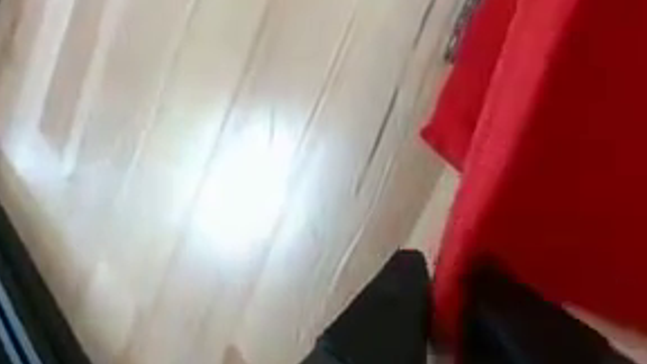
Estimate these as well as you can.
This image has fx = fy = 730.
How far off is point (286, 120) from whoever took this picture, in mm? roughly 237 mm
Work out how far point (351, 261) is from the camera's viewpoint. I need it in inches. roughly 8.4 in
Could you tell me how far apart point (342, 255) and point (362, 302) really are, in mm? roughly 131 mm
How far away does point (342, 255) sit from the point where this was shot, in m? roughly 0.217 m
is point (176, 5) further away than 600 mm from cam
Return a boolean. false
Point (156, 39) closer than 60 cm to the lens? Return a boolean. true
